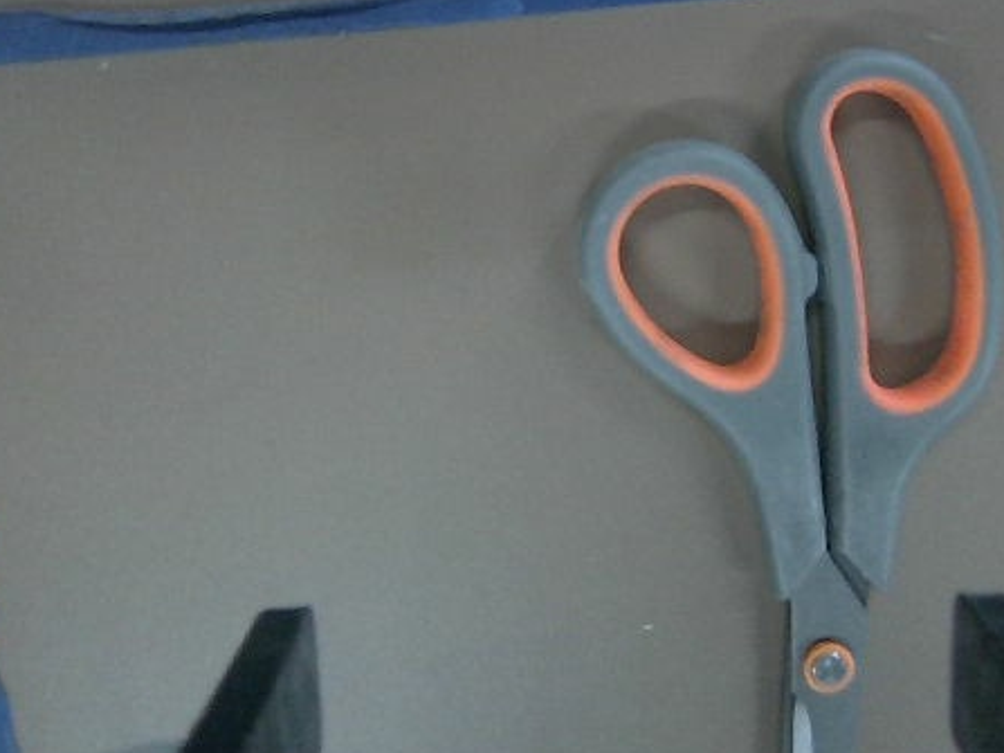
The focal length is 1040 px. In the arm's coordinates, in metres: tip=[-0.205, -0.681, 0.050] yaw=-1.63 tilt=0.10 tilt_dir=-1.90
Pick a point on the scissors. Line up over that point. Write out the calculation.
Scissors: at (827, 455)
Going straight down, the gripper lands at: (589, 507)
Gap right in the image ~ 0.045 m
Gap up in the image ~ 0.012 m
Image right, in the arm's axes = (cos(yaw), sin(yaw)) = (cos(-1.63), sin(-1.63)) = (-0.059, -0.998)
Image up, in the arm's axes = (-sin(yaw), cos(yaw)) = (0.998, -0.059)
Move = gap right * image right + gap up * image up = 0.045 * (-0.059, -0.998) + 0.012 * (0.998, -0.059) = (0.009, -0.046) m
Target = tip + move = (-0.205, -0.681) + (0.009, -0.046) = (-0.196, -0.727) m
Distance to move = sqrt(0.009**2 + (-0.046)**2) = 0.047 m
Lined up before moving (within 0.02 m)? 0.047 >= 0.02, so no
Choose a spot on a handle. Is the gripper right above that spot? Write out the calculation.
Handle: at (883, 428)
Going straight down, the gripper lands at: (589, 507)
Gap right in the image ~ 0.056 m
Gap up in the image ~ 0.017 m
Image right, in the arm's axes = (cos(yaw), sin(yaw)) = (cos(-1.63), sin(-1.63)) = (-0.059, -0.998)
Image up, in the arm's axes = (-sin(yaw), cos(yaw)) = (0.998, -0.059)
Move = gap right * image right + gap up * image up = 0.056 * (-0.059, -0.998) + 0.017 * (0.998, -0.059) = (0.014, -0.057) m
Target = tip + move = (-0.205, -0.681) + (0.014, -0.057) = (-0.191, -0.738) m
Distance to move = sqrt(0.014**2 + (-0.057)**2) = 0.059 m
Lined up (within 0.02 m)? 0.059 >= 0.02, so no
